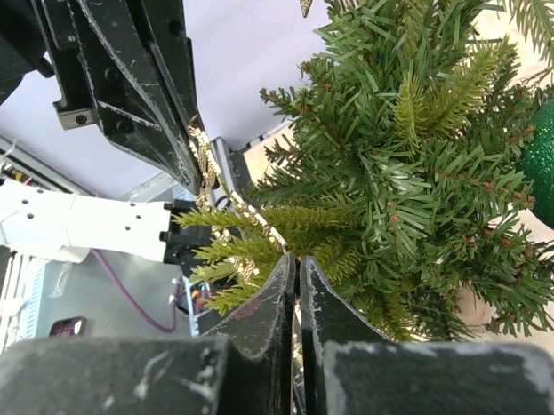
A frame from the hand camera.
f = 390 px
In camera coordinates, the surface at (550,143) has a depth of 16 cm.
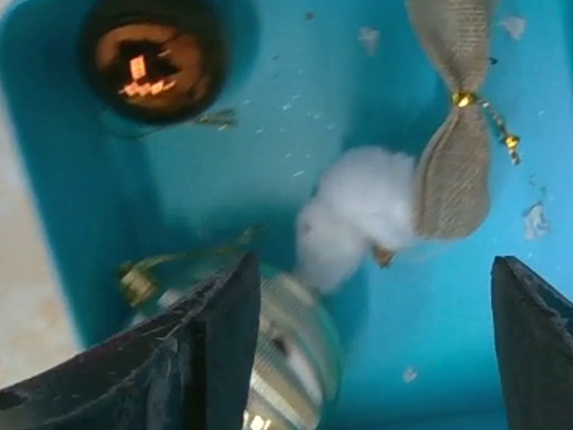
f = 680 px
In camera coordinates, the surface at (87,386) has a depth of 8 cm.
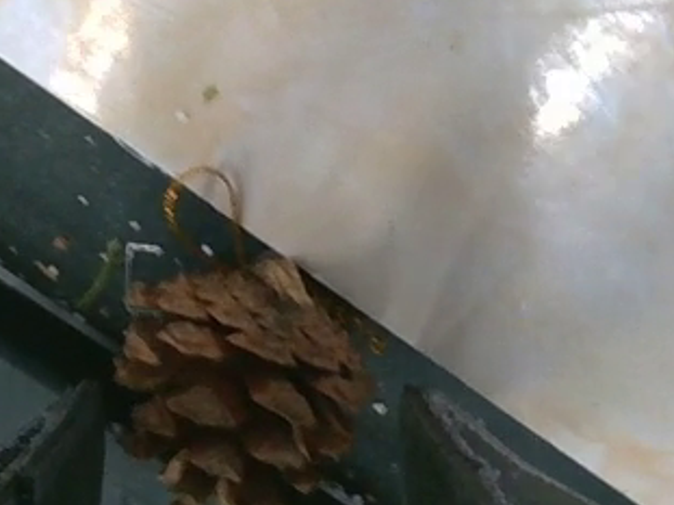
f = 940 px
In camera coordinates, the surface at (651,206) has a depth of 14 cm.
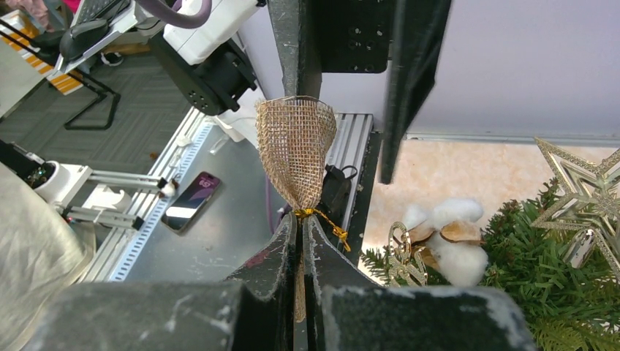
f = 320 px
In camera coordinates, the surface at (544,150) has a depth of 18 cm.
